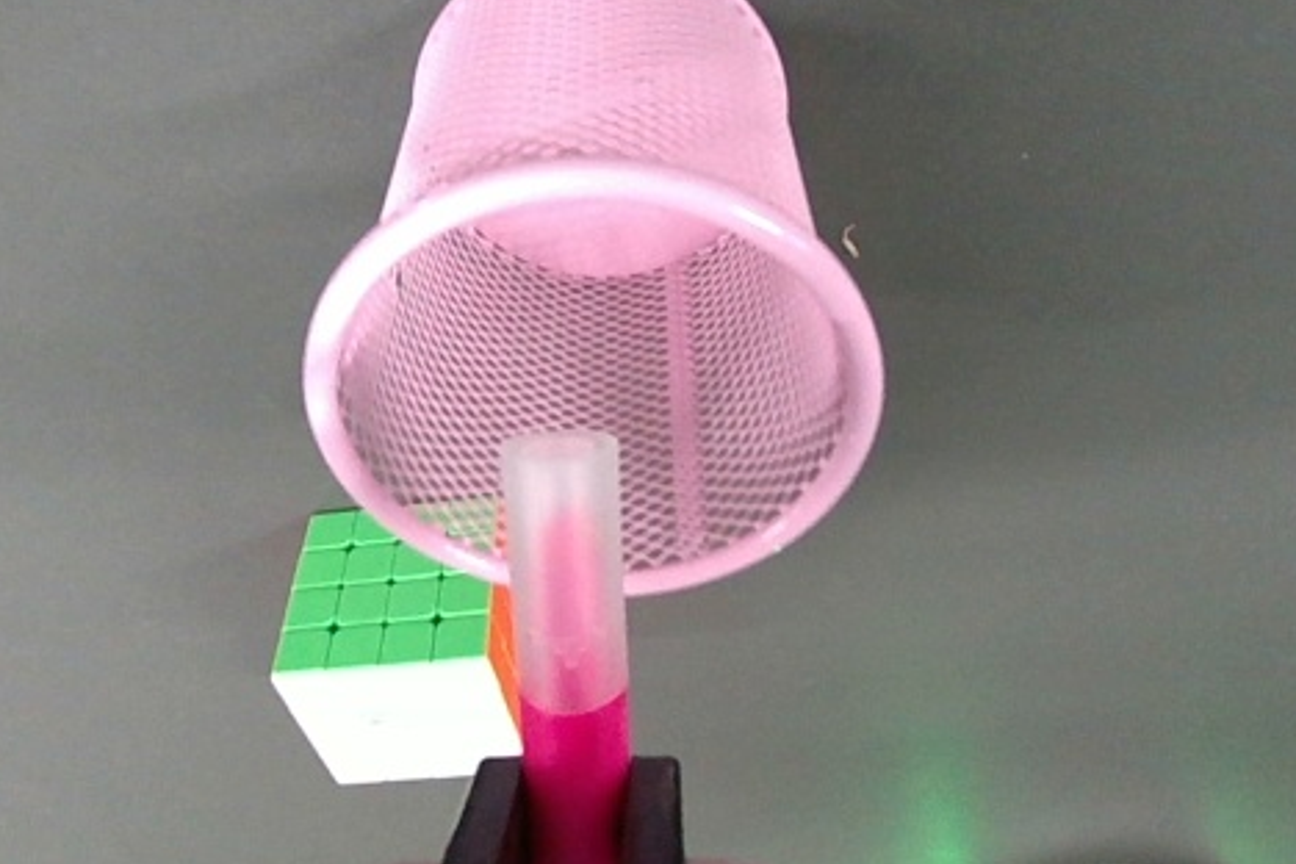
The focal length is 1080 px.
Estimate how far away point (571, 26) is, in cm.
17.9
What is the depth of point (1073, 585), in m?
0.355
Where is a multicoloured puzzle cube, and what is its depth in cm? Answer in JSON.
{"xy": [397, 657], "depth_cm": 28.4}
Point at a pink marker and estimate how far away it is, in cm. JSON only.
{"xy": [563, 477], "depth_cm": 12.8}
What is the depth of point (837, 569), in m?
0.347
